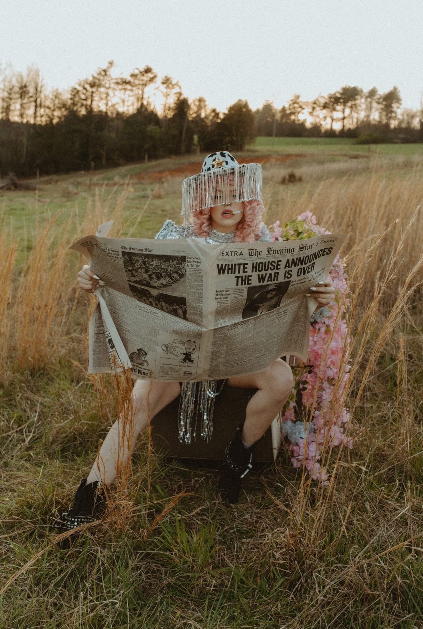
Looking at this photo, what's the depth of the cow print cowboy hat?
(A) 1.07 m (B) 1.78 m
Answer:
(B) 1.78 m
Tell me how far into the scene the person sitting in field sits, measured from the camera.
(A) 1.30 m (B) 0.91 m (C) 1.88 m
Answer:
(C) 1.88 m
Given the black studded ankle boot at (235, 468) and the newspaper at (201, 304), return the one closer to the camera.
(A) the newspaper (B) the black studded ankle boot
Answer:
(A) the newspaper
What's the distance between the black studded ankle boot at (235, 468) and the person sitting in field at (214, 223)?
(A) 0.79 m (B) 0.56 m
Answer:
(A) 0.79 m
Can you estimate how far the point at (283, 378) is from the pink artificial flower garland at (318, 370)?
(A) 0.10 m (B) 0.19 m (C) 0.71 m (D) 0.36 m
Answer:
(B) 0.19 m
Could you work out the distance between the newspaper at (201, 304) and the point at (223, 420)?
(A) 0.52 m (B) 0.98 m
Answer:
(A) 0.52 m
Let me know the depth of the point at (241, 172).
(A) 8.45 m (B) 3.86 m (C) 0.81 m (D) 1.76 m
Answer:
(D) 1.76 m
Depth estimate for the pink artificial flower garland, please.
(A) 1.08 m (B) 1.80 m
Answer:
(B) 1.80 m
